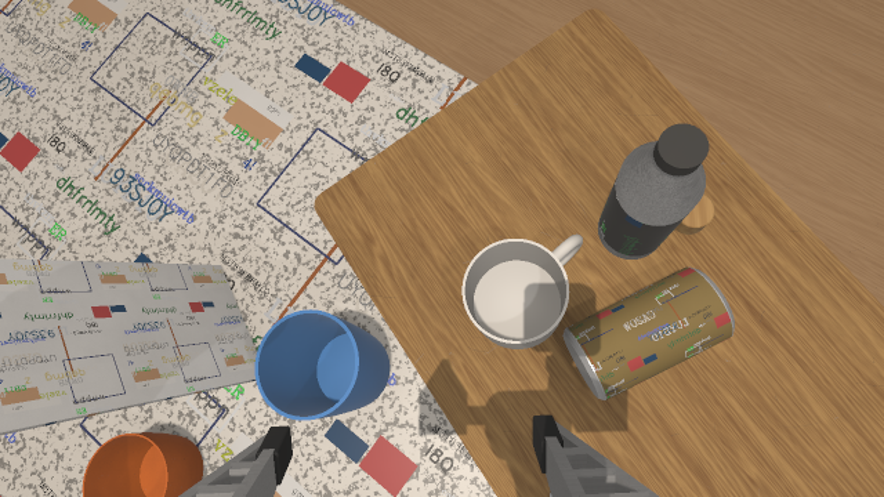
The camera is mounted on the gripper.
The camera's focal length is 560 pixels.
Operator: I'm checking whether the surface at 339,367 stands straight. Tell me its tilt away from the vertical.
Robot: roughly 90 degrees
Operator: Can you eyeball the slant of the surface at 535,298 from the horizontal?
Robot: roughly 0 degrees
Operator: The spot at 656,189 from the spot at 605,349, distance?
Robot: roughly 0.135 m
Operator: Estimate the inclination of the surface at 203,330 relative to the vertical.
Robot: roughly 21 degrees
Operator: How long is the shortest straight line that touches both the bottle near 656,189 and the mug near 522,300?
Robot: roughly 0.022 m
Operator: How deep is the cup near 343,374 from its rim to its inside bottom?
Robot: roughly 0.112 m
